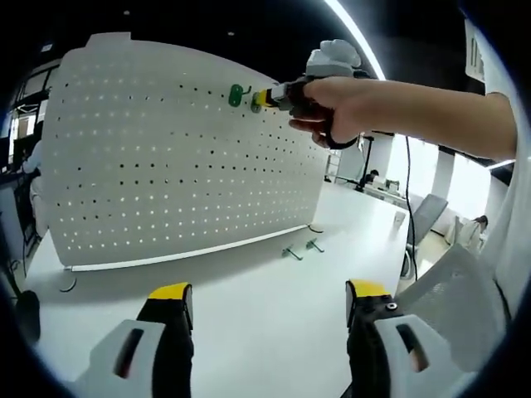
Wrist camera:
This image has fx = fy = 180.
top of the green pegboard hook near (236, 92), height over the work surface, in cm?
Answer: 33.2 cm.
